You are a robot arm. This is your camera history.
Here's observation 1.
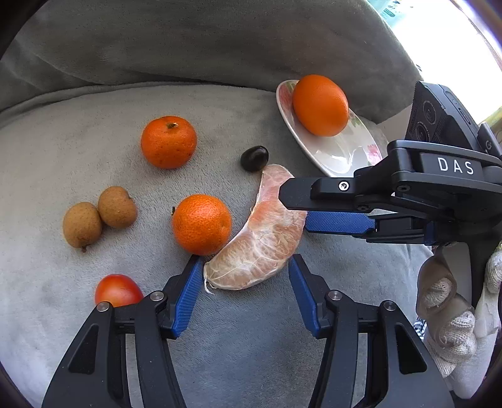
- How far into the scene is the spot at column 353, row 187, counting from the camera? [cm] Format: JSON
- {"estimate_cm": 8.4}
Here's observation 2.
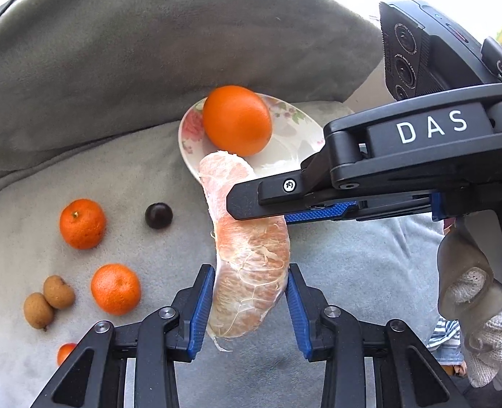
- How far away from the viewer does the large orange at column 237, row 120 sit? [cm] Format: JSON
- {"estimate_cm": 16.5}
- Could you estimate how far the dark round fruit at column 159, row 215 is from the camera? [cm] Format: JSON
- {"estimate_cm": 15.3}
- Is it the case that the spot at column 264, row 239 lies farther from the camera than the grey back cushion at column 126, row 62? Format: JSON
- {"estimate": false}
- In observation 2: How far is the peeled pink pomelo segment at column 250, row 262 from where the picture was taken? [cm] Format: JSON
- {"estimate_cm": 10.1}
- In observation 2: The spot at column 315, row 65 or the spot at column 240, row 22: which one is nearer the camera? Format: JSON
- {"estimate": "spot at column 240, row 22"}
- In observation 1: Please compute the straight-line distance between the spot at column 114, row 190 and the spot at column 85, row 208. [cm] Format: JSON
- {"estimate_cm": 2.2}
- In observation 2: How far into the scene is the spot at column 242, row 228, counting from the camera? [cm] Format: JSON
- {"estimate_cm": 10.6}
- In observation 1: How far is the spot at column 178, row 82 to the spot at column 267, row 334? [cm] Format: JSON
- {"estimate_cm": 25.2}
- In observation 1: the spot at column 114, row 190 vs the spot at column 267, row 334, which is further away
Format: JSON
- {"estimate": "spot at column 267, row 334"}
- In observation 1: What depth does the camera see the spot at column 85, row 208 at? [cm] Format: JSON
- {"estimate_cm": 8.4}
